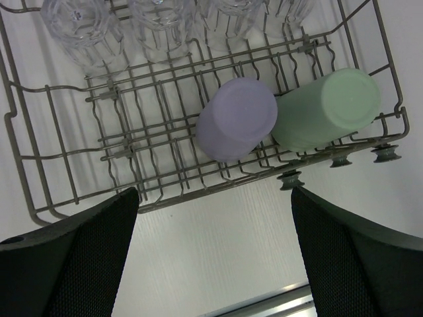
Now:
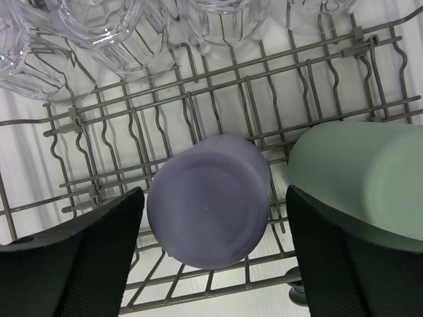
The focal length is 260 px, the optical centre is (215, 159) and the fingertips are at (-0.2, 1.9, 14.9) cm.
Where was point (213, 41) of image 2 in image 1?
[219, 35]
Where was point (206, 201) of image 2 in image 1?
[246, 105]
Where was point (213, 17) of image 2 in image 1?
[225, 17]
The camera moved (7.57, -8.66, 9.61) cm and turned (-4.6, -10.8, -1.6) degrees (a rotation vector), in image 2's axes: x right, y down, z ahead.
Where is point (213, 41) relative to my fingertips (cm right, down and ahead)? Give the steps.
Same point in image 1: (219, 35)
Lens distortion: small
With the camera's turn undone = (219, 35) rotated by (4.6, 10.8, 1.6) degrees = (274, 6)
Shift in x = 274 - 213 = 61 px
Pixels from centre = 274 - 215 = 59 px
Depth = (focal length * move right - pixels from centre * move ahead) / shift = (260 * 7.57 - 59 * 9.61) / 61 = (1968.2 - 566.99) / 61 = 1401.21 / 61 = 23.0 cm
Right of the camera = (x - centre x) * depth / focal length = (213 - 215) * 23.0 / 260 = -0.2 cm
Down from the camera = (y - centre y) * depth / focal length = (41 - 159) * 23.0 / 260 = -10.4 cm
From the fingertips = (right, down, depth) - fingertips = (-0.2, -10.4, 23.0) - (-0.2, 1.9, 14.9) = (0.0, -12.3, 8.1) cm
If I closed now, would that point be between the fingertips? no
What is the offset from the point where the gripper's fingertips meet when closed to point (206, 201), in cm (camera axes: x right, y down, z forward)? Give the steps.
Same point in image 1: (246, 105)
Lens distortion: small
With the camera's turn undone = (246, 105) rotated by (4.6, 10.8, 1.6) degrees = (301, 82)
Shift in y = 82 - 201 = -119 px
Pixels from centre = 82 - 159 = -77 px
Depth = (focal length * move down - pixels from centre * move ahead) / shift = (260 * (-8.66) - (-77) * 9.61) / (-119) = (-2251.6 - (-739.97)) / (-119) = -1511.63 / (-119) = 12.7 cm
Right of the camera = (x - centre x) * depth / focal length = (206 - 215) * 12.7 / 260 = -0.4 cm
Down from the camera = (y - centre y) * depth / focal length = (201 - 159) * 12.7 / 260 = 2.1 cm
From the fingertips = (right, down, depth) - fingertips = (-0.4, 2.1, 12.7) - (-0.2, 1.9, 14.9) = (-0.2, 0.2, -2.2) cm
If I closed now, would that point be between the fingertips? maybe
